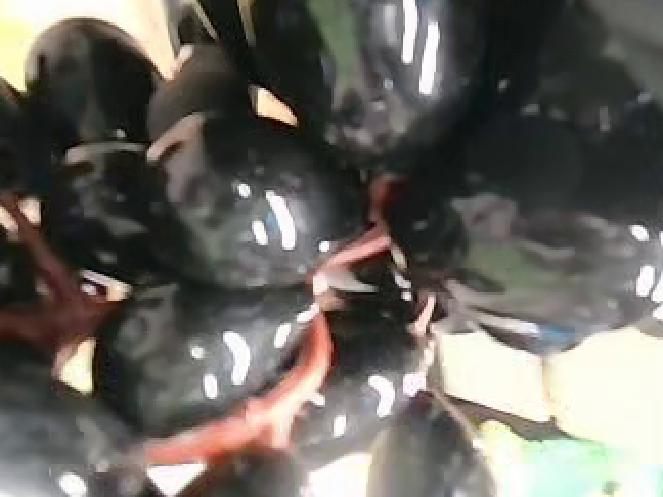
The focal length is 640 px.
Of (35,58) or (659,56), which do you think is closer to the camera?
(659,56)

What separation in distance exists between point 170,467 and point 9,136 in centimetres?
5.3

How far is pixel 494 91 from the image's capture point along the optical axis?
73 millimetres

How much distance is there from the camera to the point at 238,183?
7.1 centimetres

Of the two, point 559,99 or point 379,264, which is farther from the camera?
point 379,264

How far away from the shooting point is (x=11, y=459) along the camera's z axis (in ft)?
0.218

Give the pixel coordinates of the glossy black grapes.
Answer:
(197,258)

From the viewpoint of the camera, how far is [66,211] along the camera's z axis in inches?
3.58

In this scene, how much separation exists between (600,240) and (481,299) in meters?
0.017

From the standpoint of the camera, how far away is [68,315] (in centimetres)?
8.8

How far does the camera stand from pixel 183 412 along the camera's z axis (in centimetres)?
7.6

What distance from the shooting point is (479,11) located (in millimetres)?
67

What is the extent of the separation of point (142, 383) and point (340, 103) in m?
0.039

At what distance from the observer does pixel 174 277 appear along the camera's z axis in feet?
0.266

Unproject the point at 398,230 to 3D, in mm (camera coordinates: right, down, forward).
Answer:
(8, -2, 79)

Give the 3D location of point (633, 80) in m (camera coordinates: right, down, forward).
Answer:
(0.032, -0.018, 0.066)

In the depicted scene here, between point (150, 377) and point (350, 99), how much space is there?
0.127 ft
